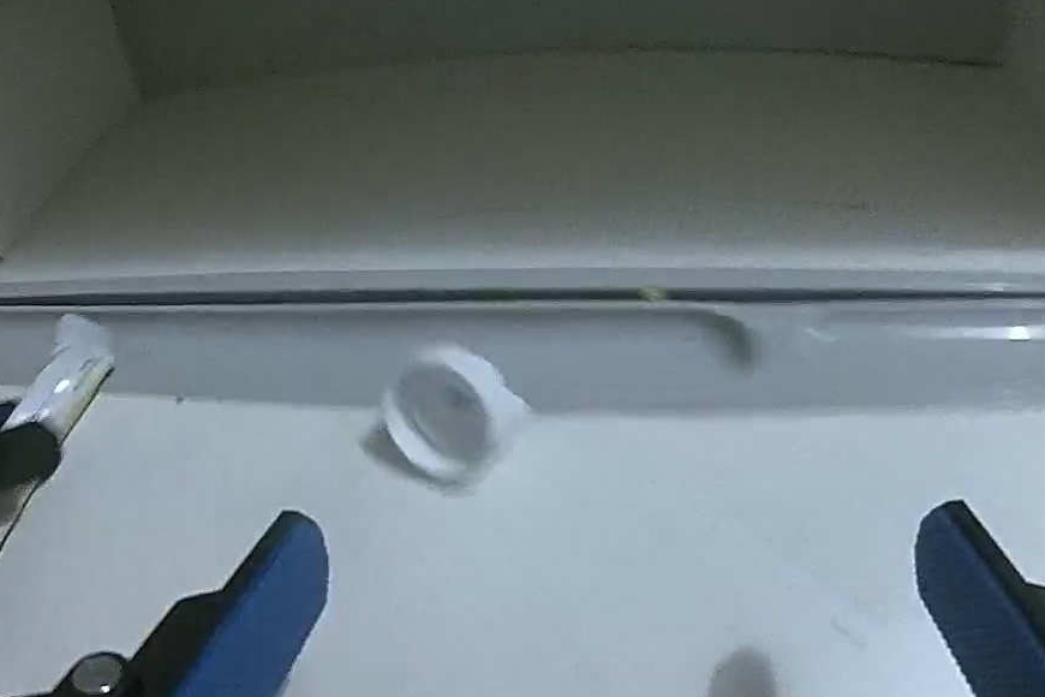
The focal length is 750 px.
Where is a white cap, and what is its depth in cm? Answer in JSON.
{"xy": [446, 418], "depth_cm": 19.5}
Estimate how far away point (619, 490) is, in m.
0.181
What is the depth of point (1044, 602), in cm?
8.0
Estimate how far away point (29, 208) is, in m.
0.287
